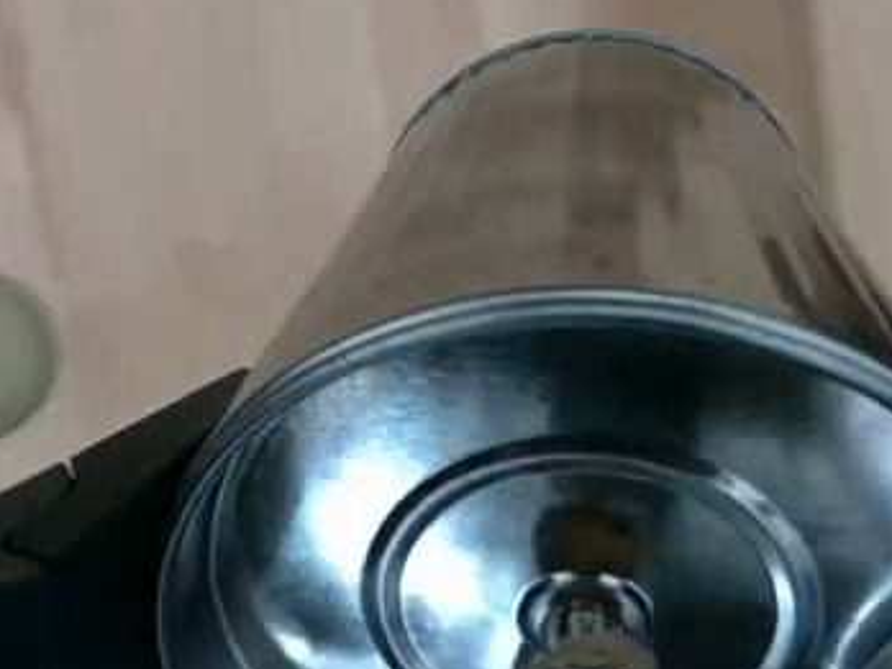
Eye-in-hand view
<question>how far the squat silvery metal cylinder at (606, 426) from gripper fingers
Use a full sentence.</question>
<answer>Measured from the fingertips, the squat silvery metal cylinder at (606, 426) is 3.7 centimetres away.</answer>
